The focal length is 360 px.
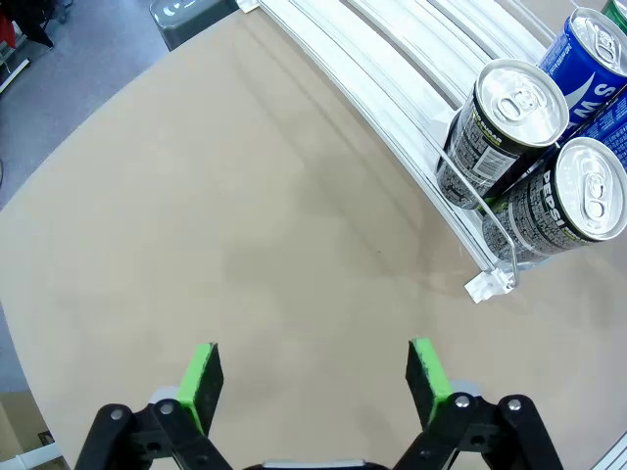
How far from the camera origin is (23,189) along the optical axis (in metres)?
0.324

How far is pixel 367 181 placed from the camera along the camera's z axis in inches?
10.74

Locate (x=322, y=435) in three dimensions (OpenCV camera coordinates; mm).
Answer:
(6, 152, 243)

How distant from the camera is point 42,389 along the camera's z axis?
27.6 centimetres

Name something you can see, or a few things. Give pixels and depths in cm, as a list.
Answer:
- black cans (505, 128): 14.2 cm

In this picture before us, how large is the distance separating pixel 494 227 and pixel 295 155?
0.538ft

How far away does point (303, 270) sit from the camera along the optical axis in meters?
0.267

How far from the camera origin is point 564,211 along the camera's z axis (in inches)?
5.20

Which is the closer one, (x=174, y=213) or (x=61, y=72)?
(x=174, y=213)

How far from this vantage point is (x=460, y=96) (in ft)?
0.891

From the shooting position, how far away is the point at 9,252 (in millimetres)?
311

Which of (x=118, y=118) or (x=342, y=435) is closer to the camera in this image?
(x=342, y=435)

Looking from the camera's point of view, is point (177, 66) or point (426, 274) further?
point (177, 66)

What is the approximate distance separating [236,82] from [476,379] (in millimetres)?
329

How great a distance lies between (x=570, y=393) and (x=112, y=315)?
16.12 inches

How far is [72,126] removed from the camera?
1387 mm

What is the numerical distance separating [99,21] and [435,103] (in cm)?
222.6

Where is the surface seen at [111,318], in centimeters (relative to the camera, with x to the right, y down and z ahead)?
(-18.5, 7.4, 27.9)
